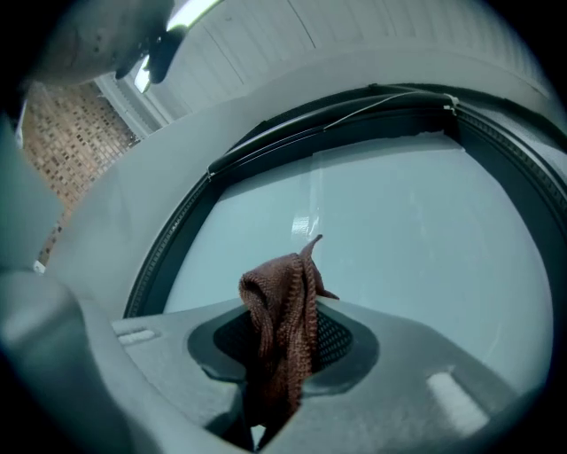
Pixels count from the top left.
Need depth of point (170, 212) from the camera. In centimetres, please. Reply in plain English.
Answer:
About 40.7 centimeters from the camera.
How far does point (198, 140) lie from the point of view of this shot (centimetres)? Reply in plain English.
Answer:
The depth is 51.8 centimeters.
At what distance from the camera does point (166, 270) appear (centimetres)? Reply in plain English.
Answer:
Point (166, 270) sits about 31.1 centimeters away.
